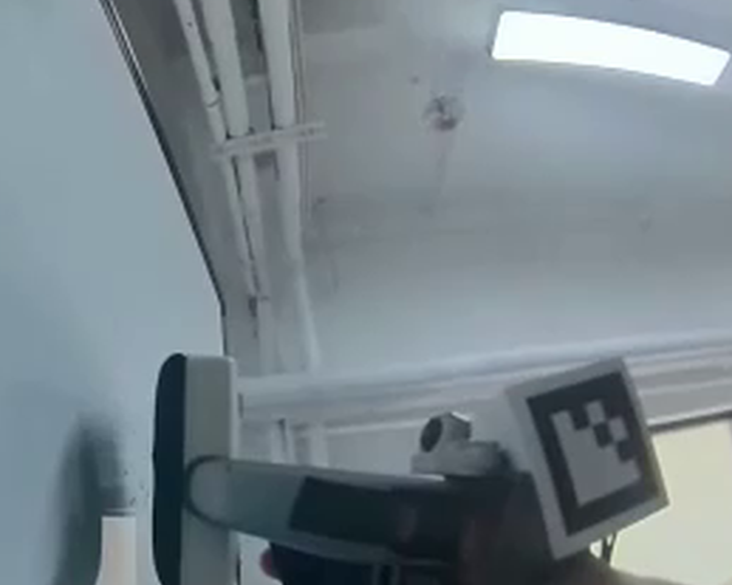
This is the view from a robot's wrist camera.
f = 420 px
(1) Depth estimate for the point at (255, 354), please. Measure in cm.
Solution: 228.9 cm
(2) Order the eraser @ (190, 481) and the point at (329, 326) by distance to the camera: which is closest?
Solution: the eraser @ (190, 481)
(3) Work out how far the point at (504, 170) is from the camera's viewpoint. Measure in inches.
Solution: 122.3 in
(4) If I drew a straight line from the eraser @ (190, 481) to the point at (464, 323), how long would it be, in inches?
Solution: 105.2 in
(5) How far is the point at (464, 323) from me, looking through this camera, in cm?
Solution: 272.6 cm
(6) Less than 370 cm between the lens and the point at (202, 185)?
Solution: yes
